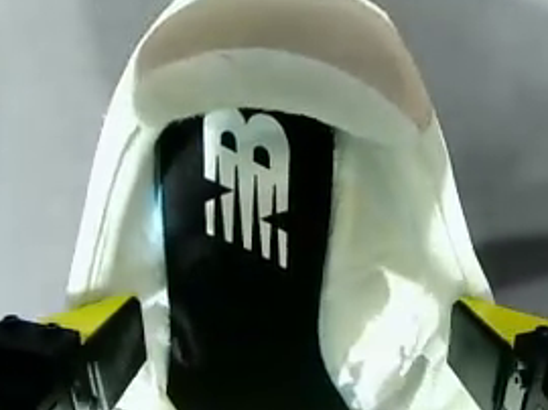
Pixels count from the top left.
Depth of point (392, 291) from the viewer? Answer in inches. Approximately 4.3 in.
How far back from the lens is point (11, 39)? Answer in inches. The camera is 6.4 in from point (11, 39).
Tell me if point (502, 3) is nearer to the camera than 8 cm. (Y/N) N.
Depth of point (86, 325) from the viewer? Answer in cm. Roughly 8.6 cm from the viewpoint.
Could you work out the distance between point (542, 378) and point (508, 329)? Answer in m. approx 0.019 m
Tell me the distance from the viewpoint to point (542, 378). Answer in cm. 6.0 cm from the camera.
